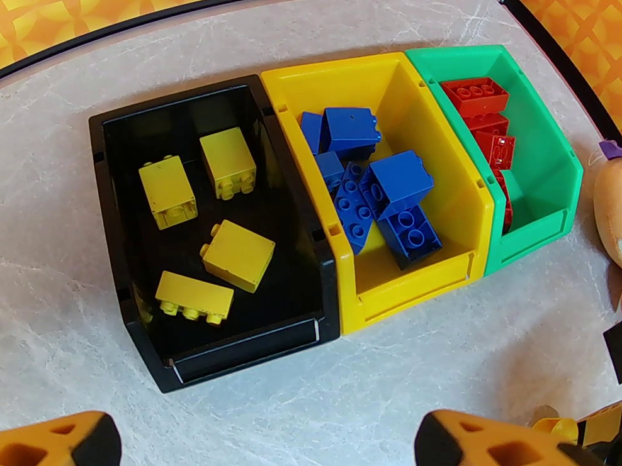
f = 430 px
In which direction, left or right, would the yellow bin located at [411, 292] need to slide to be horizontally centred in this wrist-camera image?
Left.
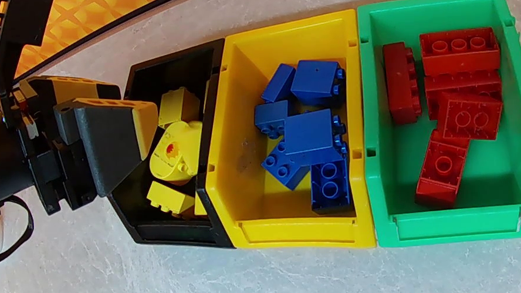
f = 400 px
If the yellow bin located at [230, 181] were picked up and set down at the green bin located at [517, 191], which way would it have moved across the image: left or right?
Right.
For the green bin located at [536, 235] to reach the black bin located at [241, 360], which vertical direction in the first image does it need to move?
Down.
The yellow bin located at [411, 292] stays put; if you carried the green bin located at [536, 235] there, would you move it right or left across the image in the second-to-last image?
Left.
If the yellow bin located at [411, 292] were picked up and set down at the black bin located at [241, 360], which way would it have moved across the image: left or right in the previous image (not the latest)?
Left.
